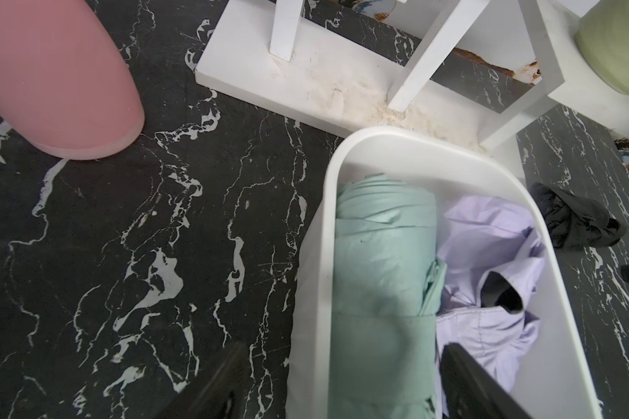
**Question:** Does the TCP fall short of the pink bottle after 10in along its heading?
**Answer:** No.

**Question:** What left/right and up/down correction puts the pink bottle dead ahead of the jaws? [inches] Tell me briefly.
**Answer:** Go 6.8in left and 3.2in up.

